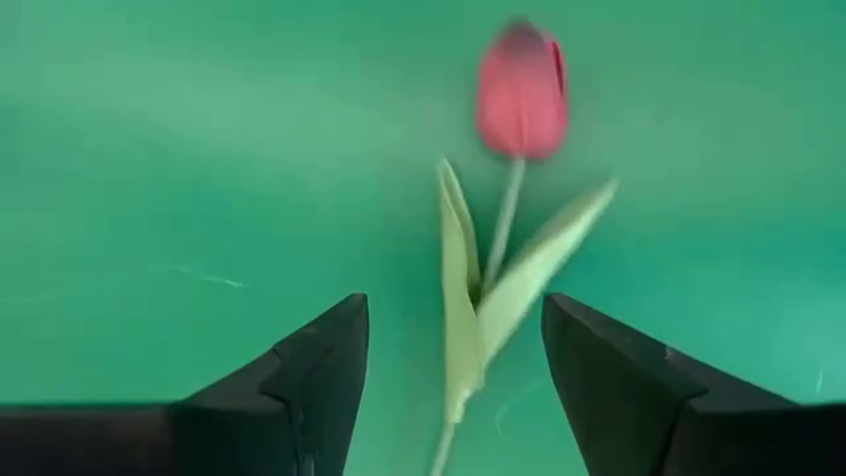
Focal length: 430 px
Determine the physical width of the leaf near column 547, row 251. Around 16 mm.
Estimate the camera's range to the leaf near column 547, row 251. Around 171 mm.
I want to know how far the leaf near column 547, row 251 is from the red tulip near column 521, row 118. Around 54 mm.
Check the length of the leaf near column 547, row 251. Around 76 mm.
